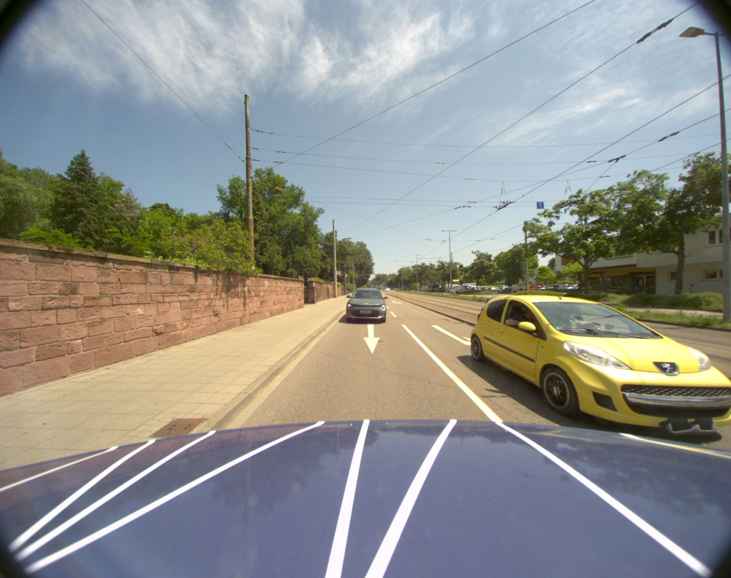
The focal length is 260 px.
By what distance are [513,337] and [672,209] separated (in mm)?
25810

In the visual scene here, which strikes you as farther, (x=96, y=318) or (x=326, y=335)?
(x=326, y=335)

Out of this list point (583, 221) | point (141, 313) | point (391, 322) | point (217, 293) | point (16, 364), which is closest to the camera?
point (16, 364)

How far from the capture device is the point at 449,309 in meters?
19.1

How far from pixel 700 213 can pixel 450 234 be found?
2372 cm

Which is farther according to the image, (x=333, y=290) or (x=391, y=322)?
(x=333, y=290)

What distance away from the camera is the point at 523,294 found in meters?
35.5

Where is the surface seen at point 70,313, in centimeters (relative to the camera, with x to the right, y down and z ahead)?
(-459, 34, 398)

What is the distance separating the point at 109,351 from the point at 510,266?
56826 millimetres

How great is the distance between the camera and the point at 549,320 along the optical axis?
4675 mm

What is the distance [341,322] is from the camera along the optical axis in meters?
12.2

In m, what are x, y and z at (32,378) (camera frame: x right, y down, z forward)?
(-4.58, 1.19, 3.51)

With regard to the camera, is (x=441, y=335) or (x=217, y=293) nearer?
(x=217, y=293)

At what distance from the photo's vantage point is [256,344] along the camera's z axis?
6.96 meters

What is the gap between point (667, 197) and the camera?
2015 centimetres

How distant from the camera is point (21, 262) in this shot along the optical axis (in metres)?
3.42

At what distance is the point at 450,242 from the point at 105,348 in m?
39.5

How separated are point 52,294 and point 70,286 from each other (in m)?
0.26

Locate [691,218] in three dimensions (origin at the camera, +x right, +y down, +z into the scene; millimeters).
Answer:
(23669, -5341, 18722)

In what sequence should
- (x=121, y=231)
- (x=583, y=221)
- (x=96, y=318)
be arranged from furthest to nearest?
(x=583, y=221), (x=121, y=231), (x=96, y=318)

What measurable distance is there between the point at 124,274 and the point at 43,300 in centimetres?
129

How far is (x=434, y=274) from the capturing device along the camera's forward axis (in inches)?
2953

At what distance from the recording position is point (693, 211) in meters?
17.7
